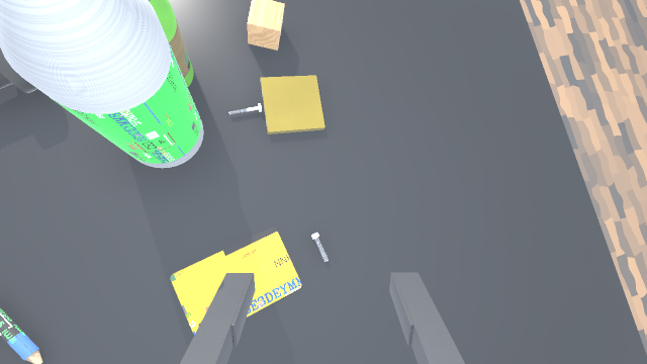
The z-distance from the camera to the bolt at 319,246 is 25.8 cm.
The estimated distance from the card at 238,258 to the block at 265,23 is 19.3 cm.
Between the bottle at 106,72 and the card at 238,258, the one lying at greater depth is the card.
Seen from the camera, the tile at 292,104 lies at a depth of 27.5 cm.
Pixel 576,290 is at a depth of 30.8 cm.
For the block at 265,23 versus pixel 626,320, closer to the camera is the block at 265,23.
